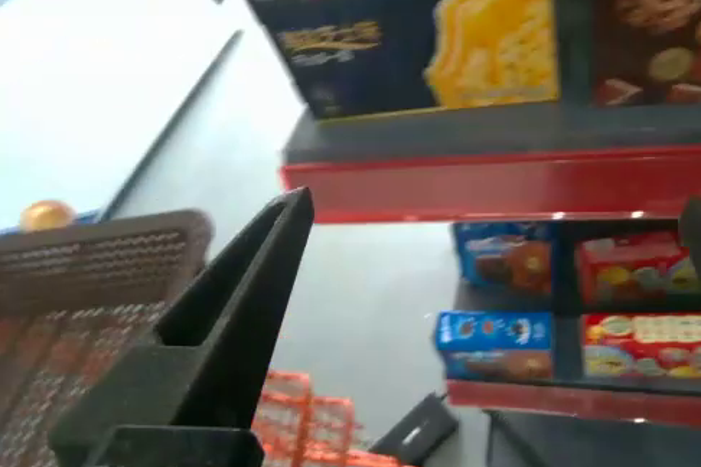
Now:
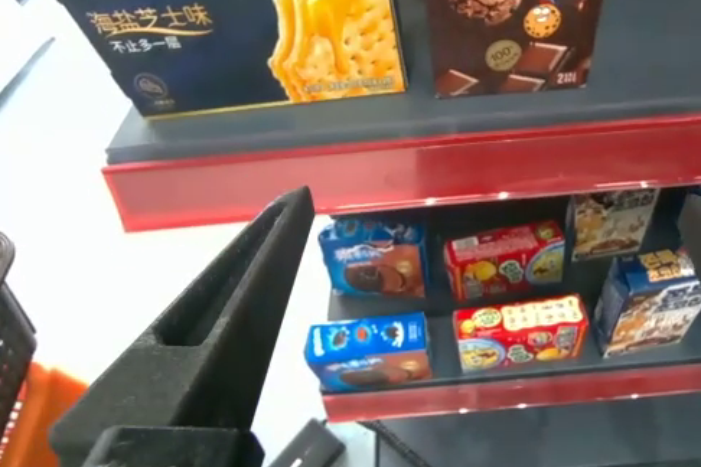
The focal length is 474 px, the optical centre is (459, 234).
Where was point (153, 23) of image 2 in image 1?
[330, 39]
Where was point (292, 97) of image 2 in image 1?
[445, 104]
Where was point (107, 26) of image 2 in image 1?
[293, 43]
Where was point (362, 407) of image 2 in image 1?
[481, 395]
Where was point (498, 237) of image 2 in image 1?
[636, 241]
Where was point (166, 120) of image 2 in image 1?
[333, 123]
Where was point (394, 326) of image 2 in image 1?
[519, 323]
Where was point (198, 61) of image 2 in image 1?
[364, 71]
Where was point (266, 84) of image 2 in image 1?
[422, 92]
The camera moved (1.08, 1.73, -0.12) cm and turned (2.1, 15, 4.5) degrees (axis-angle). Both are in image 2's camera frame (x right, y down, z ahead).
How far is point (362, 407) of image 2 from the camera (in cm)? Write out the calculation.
Same point in image 1: (481, 395)
Lens distortion: small
Corrected for the turn = (481, 395) rotated by (-2.1, -15, -4.5) degrees = (369, 421)
Shift in y = 421 − 407 = 14 px
Pixels from centre = 421 − 234 = 187 px
Depth = (focal length × move down − pixels from centre × move ahead) ÷ shift = (474 × 1.73 − 187 × (-0.12)) ÷ 14 = (820.02 − (-22.44)) ÷ 14 = 842.46 ÷ 14 = 60.2 cm
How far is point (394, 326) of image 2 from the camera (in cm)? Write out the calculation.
Same point in image 1: (519, 323)
Lens distortion: small
Corrected for the turn = (519, 323) rotated by (-2.1, -15, -4.5) degrees = (402, 341)
Shift in y = 341 − 326 = 15 px
Pixels from centre = 341 − 234 = 107 px
Depth = (focal length × move down − pixels from centre × move ahead) ÷ shift = (474 × 1.73 − 107 × (-0.12)) ÷ 15 = (820.02 − (-12.84)) ÷ 15 = 832.86 ÷ 15 = 55.5 cm
